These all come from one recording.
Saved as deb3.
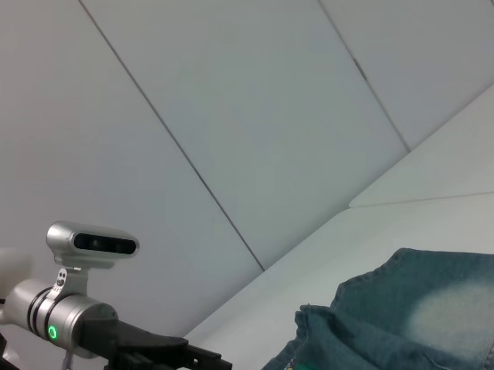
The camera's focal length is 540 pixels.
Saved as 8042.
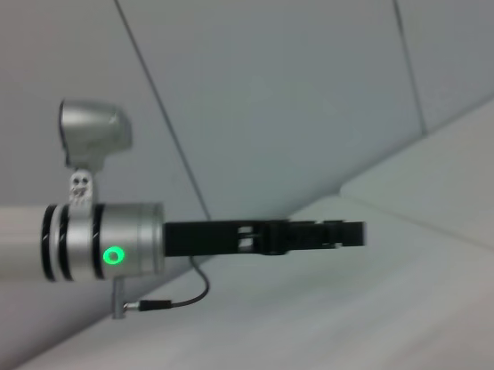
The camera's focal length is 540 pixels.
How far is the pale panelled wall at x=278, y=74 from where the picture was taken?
75.8 cm
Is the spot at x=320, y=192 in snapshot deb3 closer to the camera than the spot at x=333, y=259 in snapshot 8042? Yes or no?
no
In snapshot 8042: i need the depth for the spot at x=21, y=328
69.5 cm
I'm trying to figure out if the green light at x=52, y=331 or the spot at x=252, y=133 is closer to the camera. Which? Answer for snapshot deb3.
the green light at x=52, y=331
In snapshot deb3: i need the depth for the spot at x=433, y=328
48.4 cm
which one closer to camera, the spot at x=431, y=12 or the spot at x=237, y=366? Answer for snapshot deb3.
the spot at x=237, y=366
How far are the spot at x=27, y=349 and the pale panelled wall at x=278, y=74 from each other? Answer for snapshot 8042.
49.2 cm
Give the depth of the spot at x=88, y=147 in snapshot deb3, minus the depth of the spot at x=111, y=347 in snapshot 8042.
25.2 cm
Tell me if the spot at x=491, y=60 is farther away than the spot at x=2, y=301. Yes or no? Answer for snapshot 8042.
yes
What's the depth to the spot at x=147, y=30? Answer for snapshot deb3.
91.7 cm
